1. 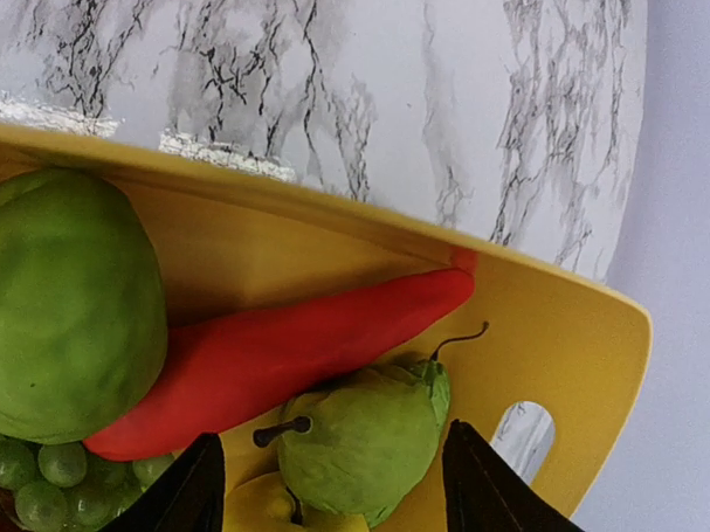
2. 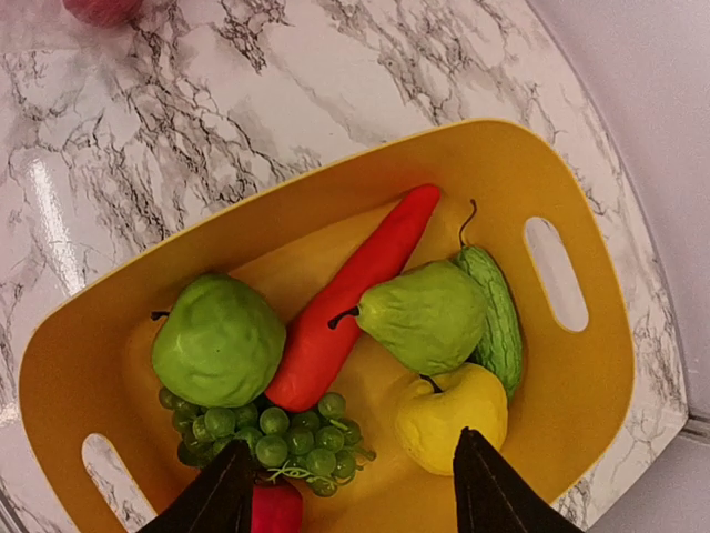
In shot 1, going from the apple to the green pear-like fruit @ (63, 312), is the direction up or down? Up.
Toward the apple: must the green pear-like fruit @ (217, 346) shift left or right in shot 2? Right.
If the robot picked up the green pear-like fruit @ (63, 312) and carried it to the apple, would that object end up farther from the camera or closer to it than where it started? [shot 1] Farther.
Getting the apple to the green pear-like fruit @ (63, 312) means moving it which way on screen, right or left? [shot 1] Left.
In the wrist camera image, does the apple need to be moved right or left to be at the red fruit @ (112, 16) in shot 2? Left.
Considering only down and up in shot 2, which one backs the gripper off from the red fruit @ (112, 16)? Down.
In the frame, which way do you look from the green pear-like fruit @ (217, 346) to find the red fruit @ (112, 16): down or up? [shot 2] Up.
